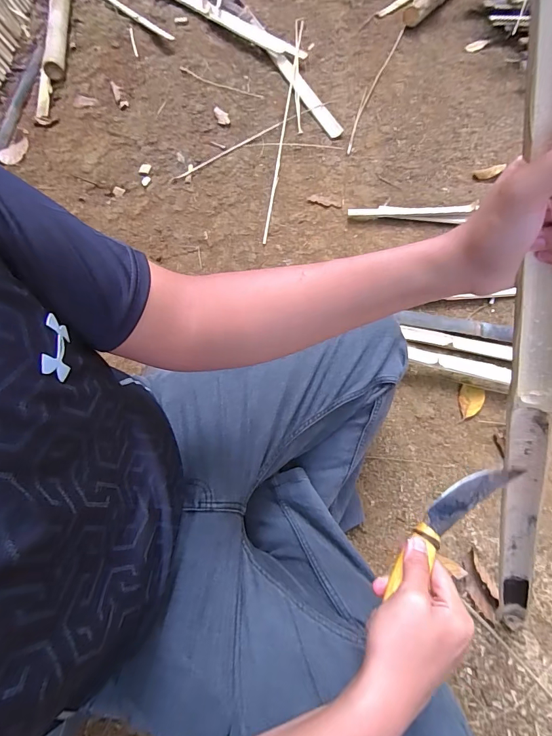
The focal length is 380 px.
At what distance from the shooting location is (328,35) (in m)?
1.243

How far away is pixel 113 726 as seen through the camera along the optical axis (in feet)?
1.989

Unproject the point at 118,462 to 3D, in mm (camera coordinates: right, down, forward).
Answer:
(-138, 82, 334)

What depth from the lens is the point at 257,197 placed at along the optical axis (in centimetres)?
98.5

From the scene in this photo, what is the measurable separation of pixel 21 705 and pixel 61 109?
1.499 m

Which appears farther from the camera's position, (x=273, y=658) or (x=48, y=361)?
(x=273, y=658)

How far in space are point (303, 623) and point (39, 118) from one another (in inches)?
58.63

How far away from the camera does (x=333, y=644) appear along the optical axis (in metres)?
0.414

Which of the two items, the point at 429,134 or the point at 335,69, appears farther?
the point at 335,69

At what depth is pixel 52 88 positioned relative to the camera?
1205 millimetres

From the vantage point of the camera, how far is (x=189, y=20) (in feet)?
4.254

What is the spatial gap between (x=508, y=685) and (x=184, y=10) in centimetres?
202.6

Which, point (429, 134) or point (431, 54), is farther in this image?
point (431, 54)

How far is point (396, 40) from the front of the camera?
120.6cm

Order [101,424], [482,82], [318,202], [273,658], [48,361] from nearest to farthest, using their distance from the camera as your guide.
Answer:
[48,361]
[101,424]
[273,658]
[318,202]
[482,82]

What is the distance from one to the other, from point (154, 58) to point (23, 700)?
5.448ft

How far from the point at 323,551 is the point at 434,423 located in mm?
358

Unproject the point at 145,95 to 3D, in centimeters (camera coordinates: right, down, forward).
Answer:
(-42.0, -87.8, 118.3)

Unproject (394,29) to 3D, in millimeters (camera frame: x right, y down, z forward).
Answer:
(403, -1150, 1225)

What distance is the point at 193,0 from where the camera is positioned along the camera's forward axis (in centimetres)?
131.7

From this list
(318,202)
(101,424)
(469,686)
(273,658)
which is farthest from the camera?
(318,202)

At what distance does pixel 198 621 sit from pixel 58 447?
0.286 meters

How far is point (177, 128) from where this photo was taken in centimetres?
110.5
